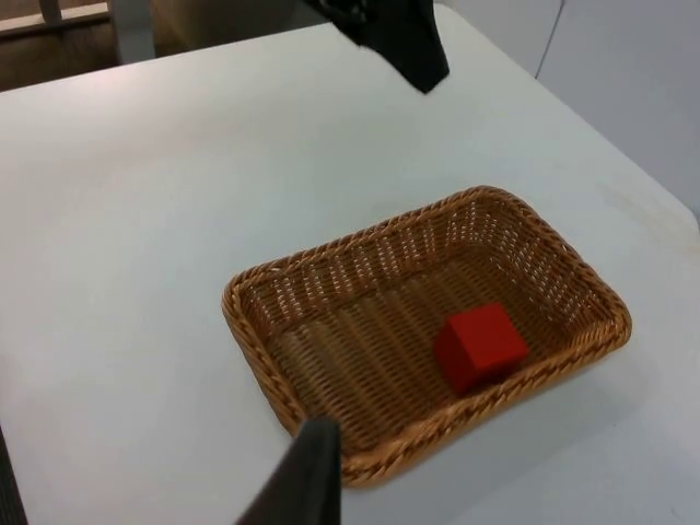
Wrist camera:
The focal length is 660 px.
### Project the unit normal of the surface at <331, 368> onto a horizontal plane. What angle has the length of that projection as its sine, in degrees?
1

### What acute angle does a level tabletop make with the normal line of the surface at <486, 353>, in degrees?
87

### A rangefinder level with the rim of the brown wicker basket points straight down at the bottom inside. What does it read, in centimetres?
5.6

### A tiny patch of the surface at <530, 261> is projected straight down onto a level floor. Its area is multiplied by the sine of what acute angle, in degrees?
12

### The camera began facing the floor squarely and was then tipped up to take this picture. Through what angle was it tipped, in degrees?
42

